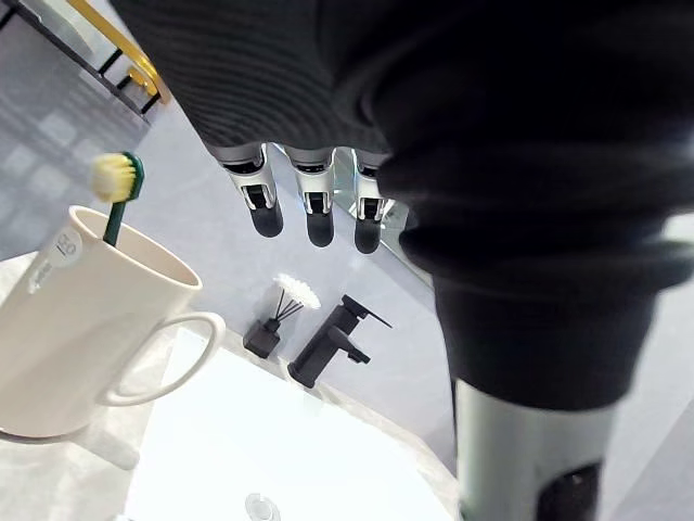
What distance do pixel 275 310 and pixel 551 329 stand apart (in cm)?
57.6

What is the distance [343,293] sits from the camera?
0.646m

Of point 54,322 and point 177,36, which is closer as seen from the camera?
point 177,36

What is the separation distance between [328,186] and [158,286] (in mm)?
112

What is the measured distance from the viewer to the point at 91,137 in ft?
1.442

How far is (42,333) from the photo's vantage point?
0.554 ft

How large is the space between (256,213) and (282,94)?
9.1cm

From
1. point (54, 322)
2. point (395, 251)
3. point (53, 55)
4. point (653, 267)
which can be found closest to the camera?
point (653, 267)

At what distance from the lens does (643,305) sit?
0.159 ft

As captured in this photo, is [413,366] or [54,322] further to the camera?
[413,366]

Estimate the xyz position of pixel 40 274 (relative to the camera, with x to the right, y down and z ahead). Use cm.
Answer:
(-16.7, 0.0, 17.1)

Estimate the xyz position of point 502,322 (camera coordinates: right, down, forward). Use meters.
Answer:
(0.024, 0.008, 0.053)

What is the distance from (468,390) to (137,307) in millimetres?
181

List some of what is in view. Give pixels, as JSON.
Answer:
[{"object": "green toothbrush", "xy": [118, 187]}]

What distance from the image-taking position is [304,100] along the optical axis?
6.7cm

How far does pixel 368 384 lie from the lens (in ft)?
2.365

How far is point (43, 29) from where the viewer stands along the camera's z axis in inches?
13.92

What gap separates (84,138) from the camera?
437 mm
